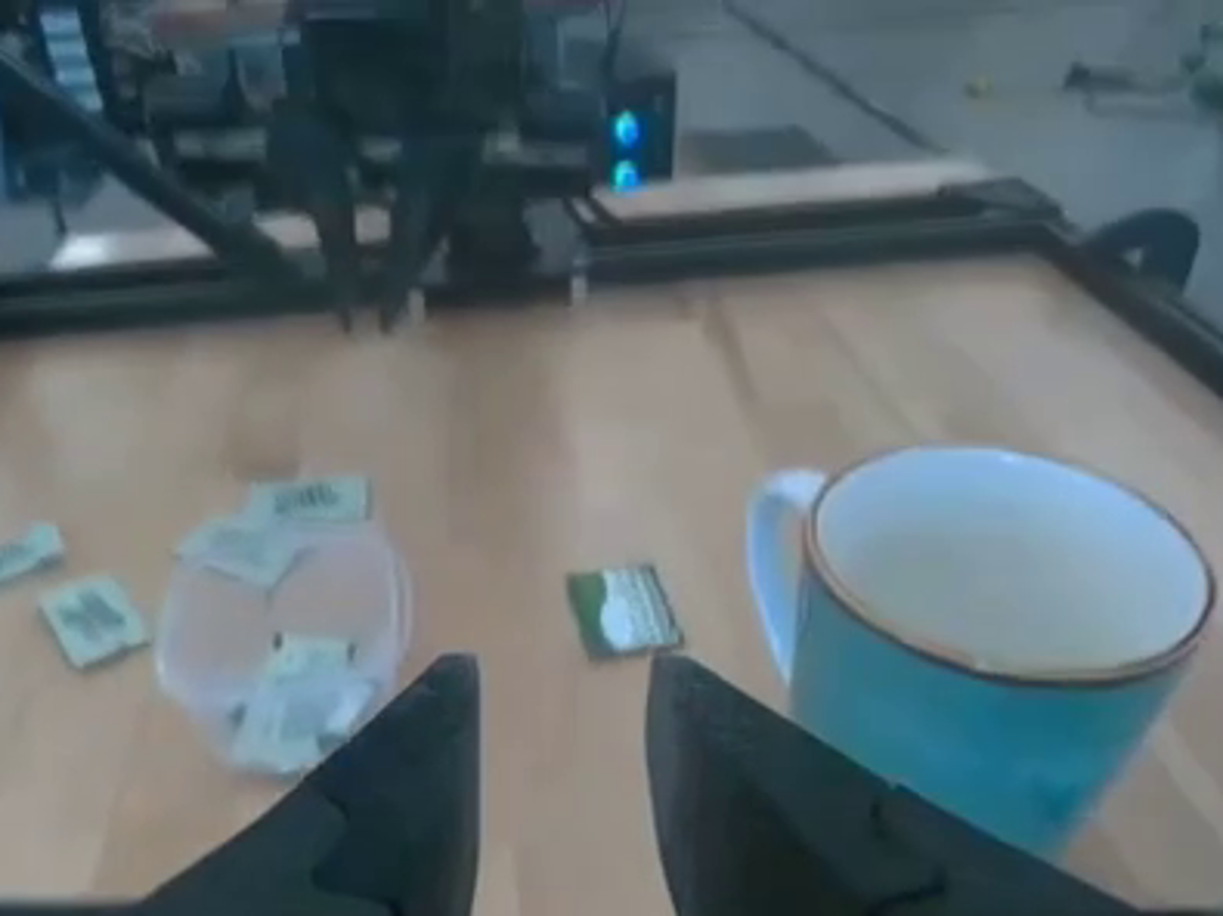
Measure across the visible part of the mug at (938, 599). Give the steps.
Physical span ≈ 12.9 cm
Edges: (754, 504), (1156, 711)
Span in the image = √((1156 - 754)² + (711 - 504)²) = 452 px
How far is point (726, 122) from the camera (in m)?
3.616
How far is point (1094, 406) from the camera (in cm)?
51.5
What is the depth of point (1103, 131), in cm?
339.4
